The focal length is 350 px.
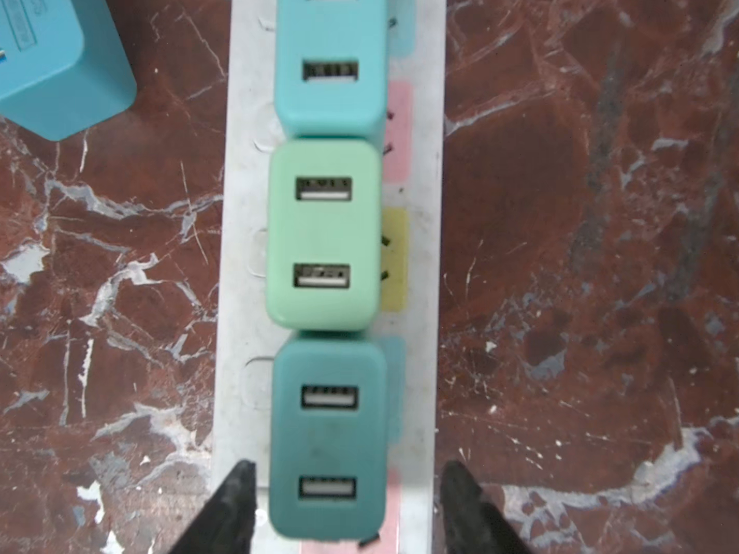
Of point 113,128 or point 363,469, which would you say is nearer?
point 363,469

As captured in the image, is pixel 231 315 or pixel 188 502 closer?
pixel 231 315

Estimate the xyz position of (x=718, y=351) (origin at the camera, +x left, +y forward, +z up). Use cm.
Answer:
(-14.5, 15.9, -2.9)

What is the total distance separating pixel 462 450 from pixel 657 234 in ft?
0.394

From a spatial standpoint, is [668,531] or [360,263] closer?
[360,263]

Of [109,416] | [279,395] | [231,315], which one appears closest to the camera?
[279,395]

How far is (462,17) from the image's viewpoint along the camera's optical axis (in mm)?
159

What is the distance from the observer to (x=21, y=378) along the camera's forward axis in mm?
145

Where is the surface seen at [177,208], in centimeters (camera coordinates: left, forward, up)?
(8.7, 15.1, 2.9)

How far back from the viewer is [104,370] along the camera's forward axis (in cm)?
14.7

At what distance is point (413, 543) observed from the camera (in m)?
0.121

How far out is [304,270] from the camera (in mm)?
80

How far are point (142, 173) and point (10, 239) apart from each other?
67 millimetres

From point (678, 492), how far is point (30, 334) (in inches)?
11.31

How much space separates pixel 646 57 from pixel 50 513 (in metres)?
0.321

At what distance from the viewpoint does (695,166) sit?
161 millimetres

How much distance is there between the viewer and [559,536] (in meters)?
0.154

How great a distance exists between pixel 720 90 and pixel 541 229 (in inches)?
3.71

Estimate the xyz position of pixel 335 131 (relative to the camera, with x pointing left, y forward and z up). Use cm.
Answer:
(0.8, 8.0, 3.1)

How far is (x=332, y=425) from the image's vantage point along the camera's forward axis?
75mm

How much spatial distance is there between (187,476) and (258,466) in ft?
0.177

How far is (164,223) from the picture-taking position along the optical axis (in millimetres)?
150

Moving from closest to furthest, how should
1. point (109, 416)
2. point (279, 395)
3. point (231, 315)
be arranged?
point (279, 395) → point (231, 315) → point (109, 416)
